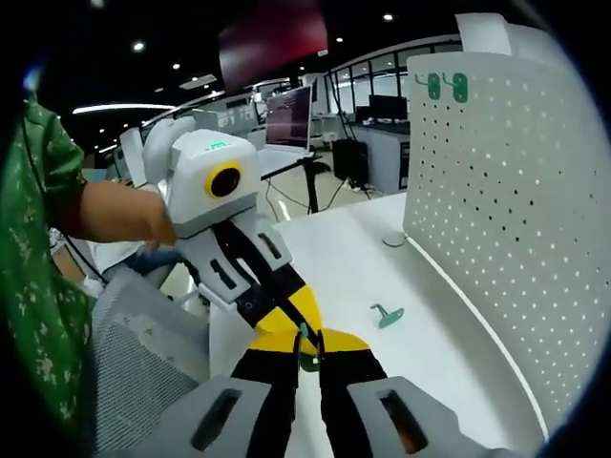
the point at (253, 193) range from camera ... 15.4 cm.
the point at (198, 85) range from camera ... 357.9 cm.
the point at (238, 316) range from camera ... 30.7 cm.
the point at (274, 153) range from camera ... 73.9 cm.
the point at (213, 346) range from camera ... 25.9 cm.
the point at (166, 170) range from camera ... 10.7 cm.
